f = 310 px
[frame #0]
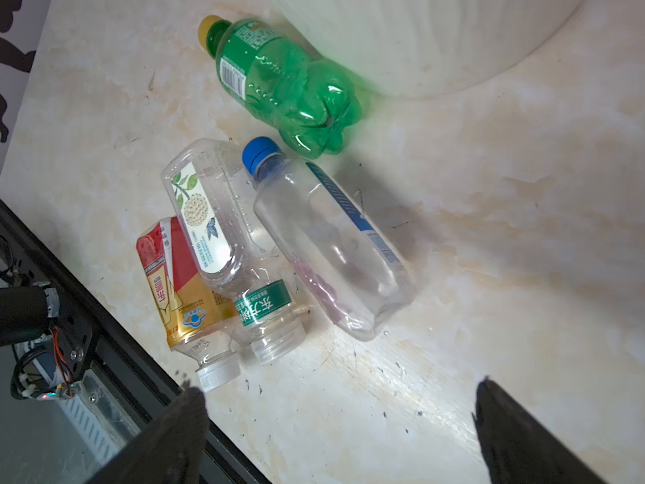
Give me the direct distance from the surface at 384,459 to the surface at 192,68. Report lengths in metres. 0.382 meters
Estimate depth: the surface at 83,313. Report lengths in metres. 0.379 meters
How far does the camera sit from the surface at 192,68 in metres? 0.325 meters
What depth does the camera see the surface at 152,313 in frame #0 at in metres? 0.340 meters
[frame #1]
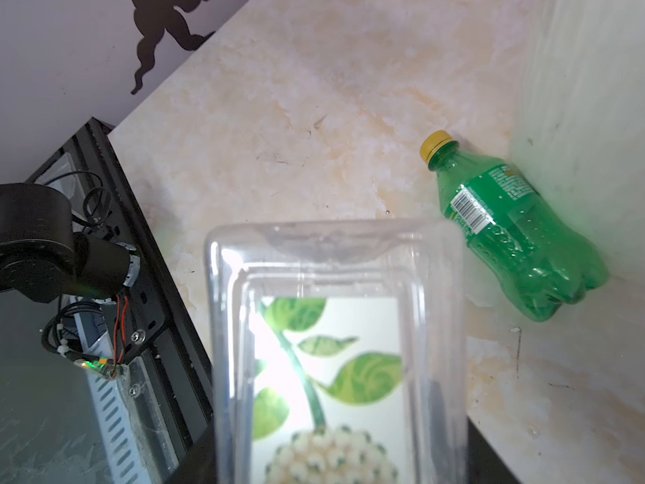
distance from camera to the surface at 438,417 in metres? 0.064 meters
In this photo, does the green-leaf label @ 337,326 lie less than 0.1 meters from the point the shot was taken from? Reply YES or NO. YES
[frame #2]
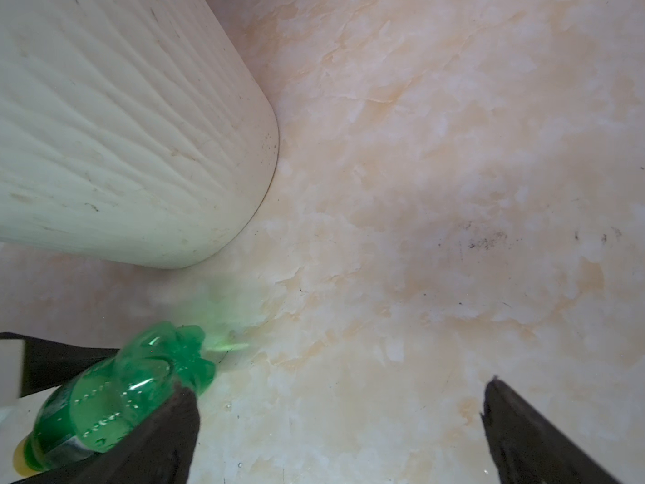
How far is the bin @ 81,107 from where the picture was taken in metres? 0.155 meters
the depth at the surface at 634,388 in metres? 0.167 meters
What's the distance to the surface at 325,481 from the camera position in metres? 0.218 meters
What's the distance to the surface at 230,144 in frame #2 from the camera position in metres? 0.241 meters
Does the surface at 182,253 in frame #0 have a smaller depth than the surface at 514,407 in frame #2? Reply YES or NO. NO
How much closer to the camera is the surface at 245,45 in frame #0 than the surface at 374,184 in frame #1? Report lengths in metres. 0.103 meters
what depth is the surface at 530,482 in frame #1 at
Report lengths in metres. 0.209 meters
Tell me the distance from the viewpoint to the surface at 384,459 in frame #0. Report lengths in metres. 0.225 meters
